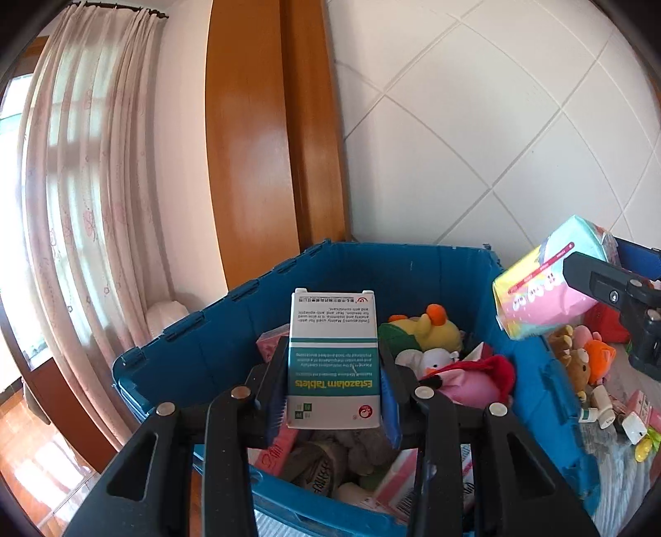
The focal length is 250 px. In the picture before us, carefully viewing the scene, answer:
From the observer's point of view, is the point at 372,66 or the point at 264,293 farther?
the point at 372,66

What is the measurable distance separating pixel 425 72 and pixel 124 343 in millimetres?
1497

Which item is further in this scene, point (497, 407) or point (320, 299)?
point (320, 299)

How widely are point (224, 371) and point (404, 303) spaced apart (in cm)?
44.4

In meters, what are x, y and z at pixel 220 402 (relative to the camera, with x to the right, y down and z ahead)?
(-0.034, 0.038, 0.066)

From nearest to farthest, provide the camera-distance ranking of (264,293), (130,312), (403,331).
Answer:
(264,293), (403,331), (130,312)

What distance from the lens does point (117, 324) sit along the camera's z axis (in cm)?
79.2

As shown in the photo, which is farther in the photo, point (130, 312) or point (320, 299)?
point (130, 312)

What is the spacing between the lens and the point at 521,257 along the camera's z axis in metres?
0.604

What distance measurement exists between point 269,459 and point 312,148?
0.663m

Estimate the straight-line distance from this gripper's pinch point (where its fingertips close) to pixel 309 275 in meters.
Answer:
0.392

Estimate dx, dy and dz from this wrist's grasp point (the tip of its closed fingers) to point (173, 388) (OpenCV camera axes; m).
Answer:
(-0.177, 0.090, 0.099)

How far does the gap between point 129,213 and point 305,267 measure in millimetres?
957

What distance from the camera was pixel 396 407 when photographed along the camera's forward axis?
7.0cm

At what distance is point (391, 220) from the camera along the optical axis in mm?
712

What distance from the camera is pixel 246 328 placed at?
13.87 inches

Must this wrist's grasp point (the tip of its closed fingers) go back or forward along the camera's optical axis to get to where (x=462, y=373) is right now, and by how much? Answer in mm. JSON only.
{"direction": "forward", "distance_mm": 85}

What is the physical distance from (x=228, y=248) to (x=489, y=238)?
0.796m

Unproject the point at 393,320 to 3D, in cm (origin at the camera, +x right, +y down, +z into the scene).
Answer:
(13.0, 8.4, 50.0)

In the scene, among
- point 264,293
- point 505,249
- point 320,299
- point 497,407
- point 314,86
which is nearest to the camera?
point 497,407

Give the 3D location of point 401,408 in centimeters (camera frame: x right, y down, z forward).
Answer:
(2.2, 4.0, 6.9)

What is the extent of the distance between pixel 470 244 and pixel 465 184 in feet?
0.575

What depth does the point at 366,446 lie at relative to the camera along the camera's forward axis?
231mm

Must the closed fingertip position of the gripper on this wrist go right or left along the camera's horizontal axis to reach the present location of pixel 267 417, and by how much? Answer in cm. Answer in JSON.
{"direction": "left", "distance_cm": 1.9}

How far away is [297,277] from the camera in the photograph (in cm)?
48.0

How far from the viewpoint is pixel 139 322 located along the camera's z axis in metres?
0.864

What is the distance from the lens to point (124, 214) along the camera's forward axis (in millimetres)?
799
